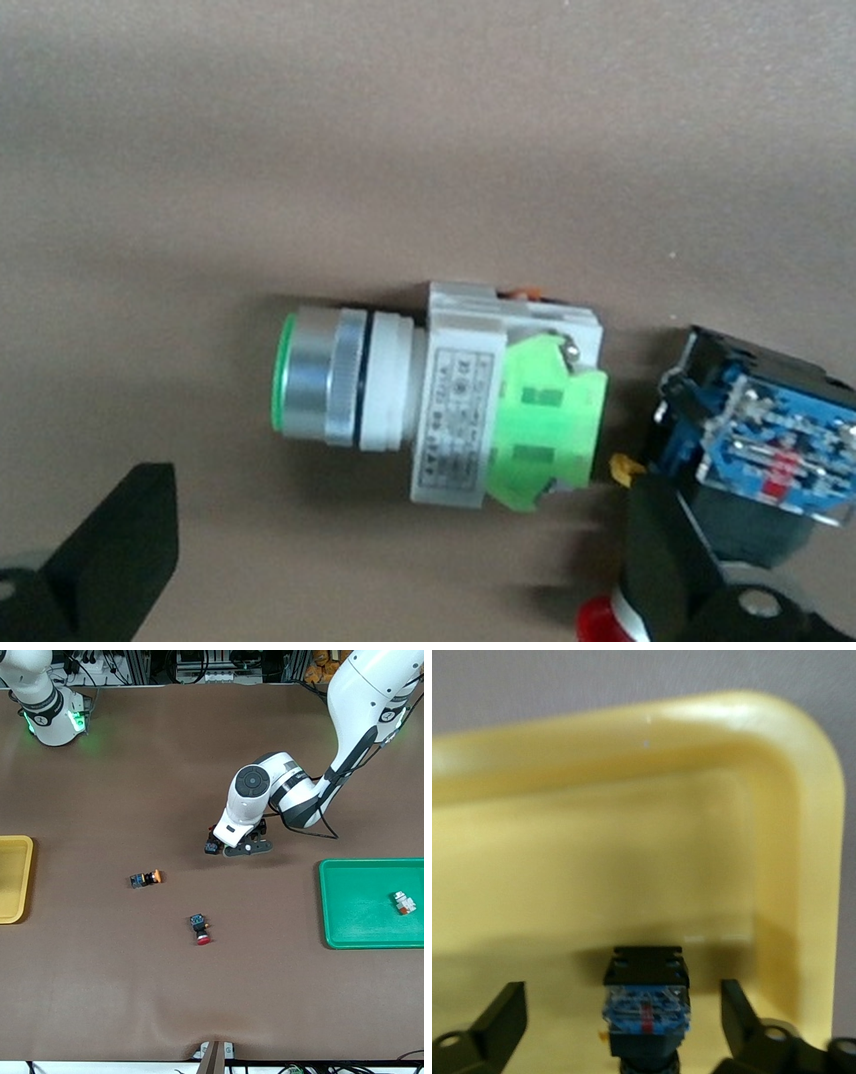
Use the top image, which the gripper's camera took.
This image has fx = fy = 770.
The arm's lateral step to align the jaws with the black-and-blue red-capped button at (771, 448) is 2.8 inches to the right.
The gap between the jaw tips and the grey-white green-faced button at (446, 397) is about 1.7 inches.
